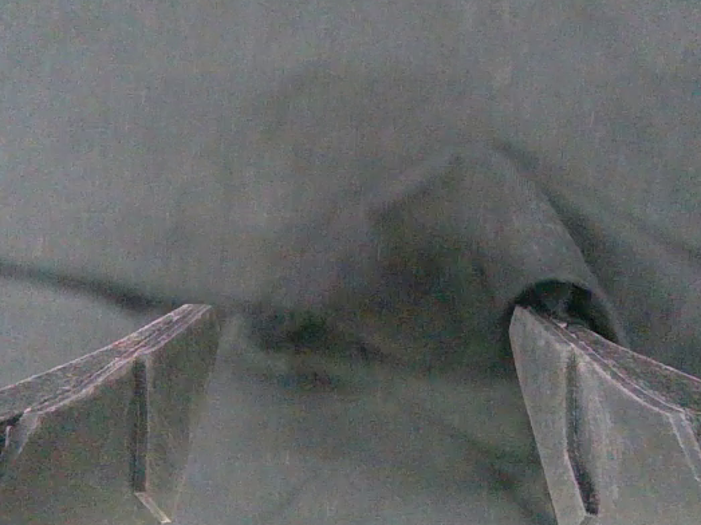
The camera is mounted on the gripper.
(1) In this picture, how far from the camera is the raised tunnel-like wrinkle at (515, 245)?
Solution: 15.0 cm.
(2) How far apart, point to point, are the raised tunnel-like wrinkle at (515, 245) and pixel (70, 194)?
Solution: 15.4 cm.
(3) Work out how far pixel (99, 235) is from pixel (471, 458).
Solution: 15.0 cm.
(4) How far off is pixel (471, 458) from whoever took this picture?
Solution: 17.3 cm.
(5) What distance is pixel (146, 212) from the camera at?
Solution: 18.5 cm.
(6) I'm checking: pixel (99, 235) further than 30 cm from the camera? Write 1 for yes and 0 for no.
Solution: 0
